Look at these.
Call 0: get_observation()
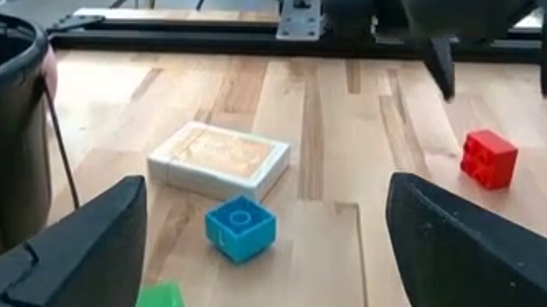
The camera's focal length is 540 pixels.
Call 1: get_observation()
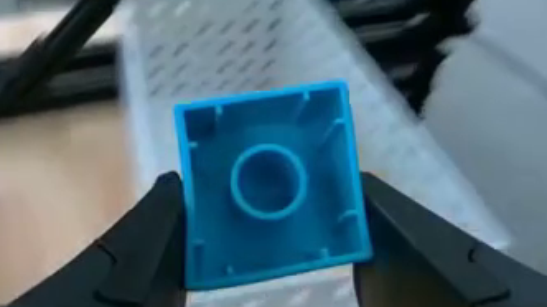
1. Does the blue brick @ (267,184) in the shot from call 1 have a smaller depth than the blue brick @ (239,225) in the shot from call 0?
Yes
